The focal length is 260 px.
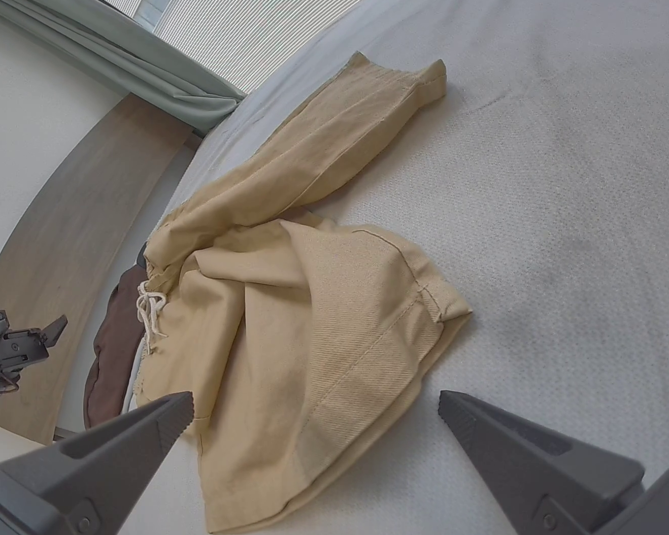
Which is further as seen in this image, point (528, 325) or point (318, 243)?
point (318, 243)

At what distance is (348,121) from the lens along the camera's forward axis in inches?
6.51

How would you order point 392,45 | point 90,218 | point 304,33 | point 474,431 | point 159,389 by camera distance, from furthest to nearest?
point 304,33 → point 90,218 → point 392,45 → point 159,389 → point 474,431

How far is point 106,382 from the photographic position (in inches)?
13.79

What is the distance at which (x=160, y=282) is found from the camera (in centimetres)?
33.8

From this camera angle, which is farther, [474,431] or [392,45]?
[392,45]

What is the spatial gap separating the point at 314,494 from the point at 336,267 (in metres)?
0.107

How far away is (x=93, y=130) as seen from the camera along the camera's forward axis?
0.767m

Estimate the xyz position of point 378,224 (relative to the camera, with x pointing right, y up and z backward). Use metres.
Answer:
(0.025, 0.025, -0.150)

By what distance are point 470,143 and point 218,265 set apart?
0.672ft

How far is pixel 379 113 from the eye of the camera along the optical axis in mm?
154

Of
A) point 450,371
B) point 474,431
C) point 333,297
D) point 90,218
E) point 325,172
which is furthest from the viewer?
point 90,218

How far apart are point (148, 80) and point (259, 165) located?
3.690ft

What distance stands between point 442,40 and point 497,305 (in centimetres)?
26.6

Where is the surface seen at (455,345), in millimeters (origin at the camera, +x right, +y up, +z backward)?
(47, -30, -95)

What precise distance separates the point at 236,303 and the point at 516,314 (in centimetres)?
18.3

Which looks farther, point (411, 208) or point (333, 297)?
point (411, 208)

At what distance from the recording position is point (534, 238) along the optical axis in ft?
0.295

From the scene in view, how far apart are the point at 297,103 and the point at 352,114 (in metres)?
0.281

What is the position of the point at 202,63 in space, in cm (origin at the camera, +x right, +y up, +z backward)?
(-59.4, 94.9, -92.8)

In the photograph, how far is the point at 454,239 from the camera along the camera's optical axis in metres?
0.114

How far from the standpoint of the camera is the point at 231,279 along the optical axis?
0.672 ft

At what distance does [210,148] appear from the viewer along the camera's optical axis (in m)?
0.809
